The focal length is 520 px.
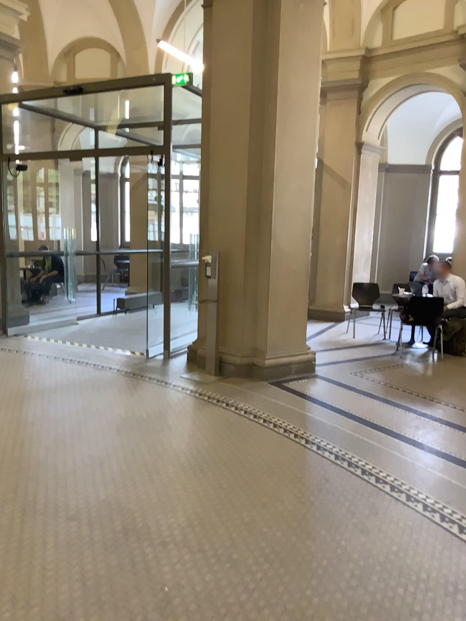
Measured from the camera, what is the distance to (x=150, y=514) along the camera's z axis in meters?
2.80

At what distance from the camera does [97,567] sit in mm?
2355

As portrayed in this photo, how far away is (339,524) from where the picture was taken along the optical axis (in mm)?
2754

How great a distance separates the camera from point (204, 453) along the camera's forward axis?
11.8 feet

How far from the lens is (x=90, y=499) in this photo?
2932mm

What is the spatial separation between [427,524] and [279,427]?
154 centimetres

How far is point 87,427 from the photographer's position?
13.1 feet

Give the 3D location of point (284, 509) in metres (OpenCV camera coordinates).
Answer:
(0.28, 1.12, 2.89)

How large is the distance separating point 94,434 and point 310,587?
214cm

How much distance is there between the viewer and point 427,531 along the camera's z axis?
2.72 meters

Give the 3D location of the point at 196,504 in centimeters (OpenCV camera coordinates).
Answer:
(-21, 110, 291)

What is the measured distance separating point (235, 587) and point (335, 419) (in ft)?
7.57

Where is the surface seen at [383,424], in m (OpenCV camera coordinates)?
(1.24, 0.96, 4.28)

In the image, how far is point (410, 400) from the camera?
4.90 metres

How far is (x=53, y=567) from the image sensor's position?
2.34 meters
